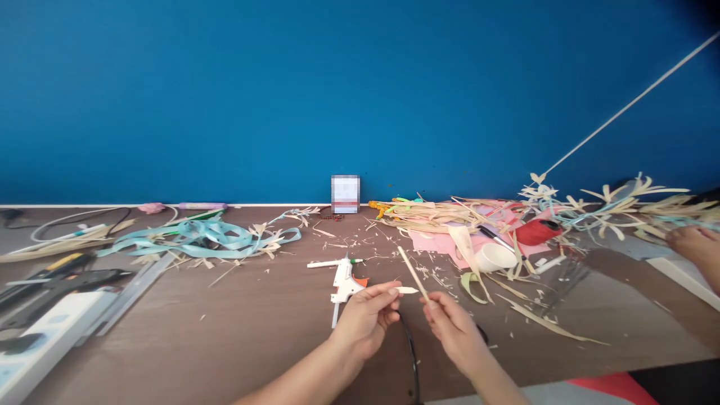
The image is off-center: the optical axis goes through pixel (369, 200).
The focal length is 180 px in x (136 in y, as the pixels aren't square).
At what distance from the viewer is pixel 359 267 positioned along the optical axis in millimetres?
408

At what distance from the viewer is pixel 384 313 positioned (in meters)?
0.275

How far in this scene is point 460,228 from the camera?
0.486m

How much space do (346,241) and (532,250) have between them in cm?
49.7

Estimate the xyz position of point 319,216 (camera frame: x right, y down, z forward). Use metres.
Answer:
(-0.143, 0.061, 0.525)

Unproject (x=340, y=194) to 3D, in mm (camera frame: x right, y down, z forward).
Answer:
(-75, -20, 478)

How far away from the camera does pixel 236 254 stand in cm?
39.5

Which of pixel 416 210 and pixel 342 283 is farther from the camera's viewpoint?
pixel 416 210

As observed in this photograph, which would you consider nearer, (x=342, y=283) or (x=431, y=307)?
(x=431, y=307)

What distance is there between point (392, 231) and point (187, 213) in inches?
21.96

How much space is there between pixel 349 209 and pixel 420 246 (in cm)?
23.4

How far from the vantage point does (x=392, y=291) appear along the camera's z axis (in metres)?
0.274

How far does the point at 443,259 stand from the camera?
439 millimetres

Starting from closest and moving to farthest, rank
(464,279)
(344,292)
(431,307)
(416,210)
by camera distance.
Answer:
(431,307) → (344,292) → (464,279) → (416,210)

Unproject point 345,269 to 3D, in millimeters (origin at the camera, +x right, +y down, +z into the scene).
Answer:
(-49, 189, 373)

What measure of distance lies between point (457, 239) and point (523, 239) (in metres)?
0.196

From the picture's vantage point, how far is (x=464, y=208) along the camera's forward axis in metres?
0.556

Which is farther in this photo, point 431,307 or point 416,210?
point 416,210

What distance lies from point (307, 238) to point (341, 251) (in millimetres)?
98

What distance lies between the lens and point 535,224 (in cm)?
46.5

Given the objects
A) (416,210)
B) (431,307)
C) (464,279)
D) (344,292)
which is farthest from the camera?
(416,210)

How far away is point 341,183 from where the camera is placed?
0.473m

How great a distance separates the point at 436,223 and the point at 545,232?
25.8 centimetres
